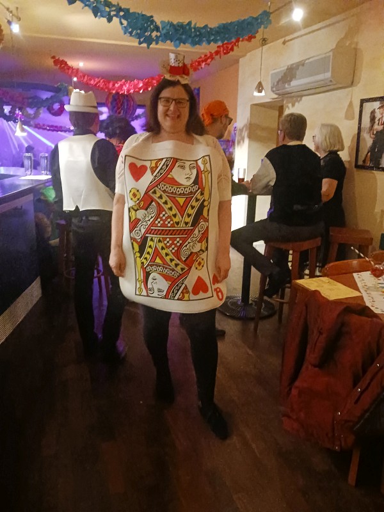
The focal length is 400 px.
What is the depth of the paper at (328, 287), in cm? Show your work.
Edge pixels: (295, 281), (360, 294)
Actual size ≈ 35.6 cm
Size in pixels = √((360 - 295)² + (294 - 281)²) = 66 px
Depth = focal length · actual size / size in pixels = 400 · 35.6 / 66 = 215.8 cm
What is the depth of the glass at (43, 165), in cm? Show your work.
Edge pixels: (43, 153), (44, 174)
Actual size ≈ 21.0 cm
Size in pixels = √((44 - 43)² + (174 - 153)²) = 21 px
Depth = focal length · actual size / size in pixels = 400 · 21.0 / 21 = 400.0 cm
